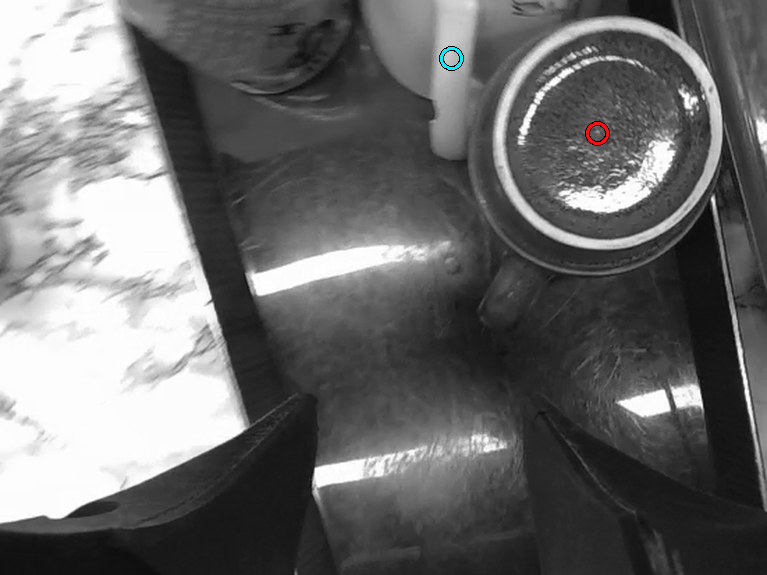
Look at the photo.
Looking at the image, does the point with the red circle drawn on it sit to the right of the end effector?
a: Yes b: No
a
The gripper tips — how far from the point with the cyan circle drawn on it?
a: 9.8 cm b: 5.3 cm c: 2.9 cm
a
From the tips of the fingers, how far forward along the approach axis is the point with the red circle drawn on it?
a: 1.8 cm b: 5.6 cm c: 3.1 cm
c
